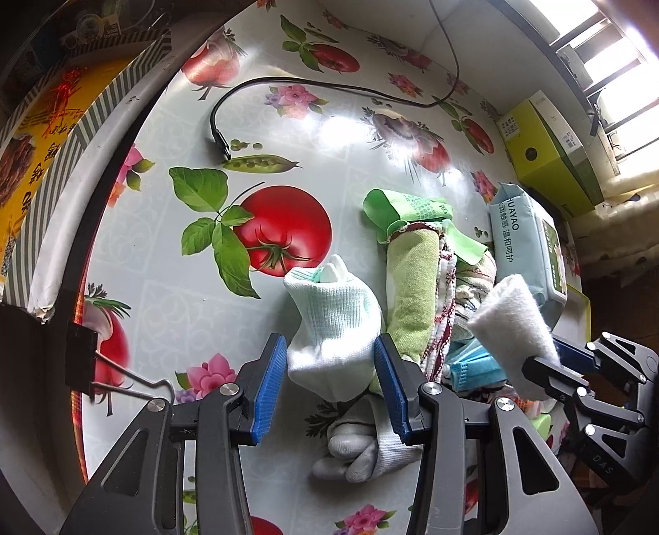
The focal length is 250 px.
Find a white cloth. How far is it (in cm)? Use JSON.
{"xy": [330, 352], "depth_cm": 11.8}
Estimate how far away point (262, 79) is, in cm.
18.7
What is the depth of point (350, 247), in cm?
18.5
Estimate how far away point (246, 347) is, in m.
0.149
